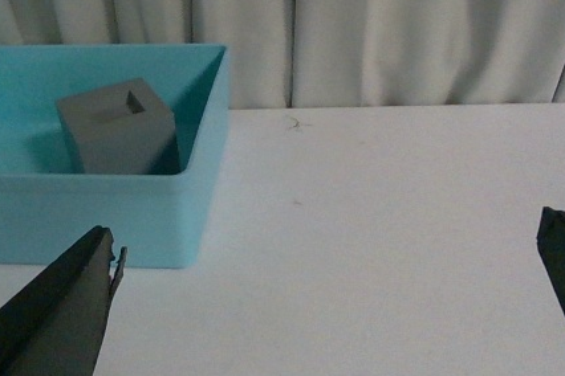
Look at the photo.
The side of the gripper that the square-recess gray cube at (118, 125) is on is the left.
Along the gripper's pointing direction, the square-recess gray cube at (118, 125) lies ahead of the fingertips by 33.1 cm.
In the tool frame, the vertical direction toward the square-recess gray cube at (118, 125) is down.
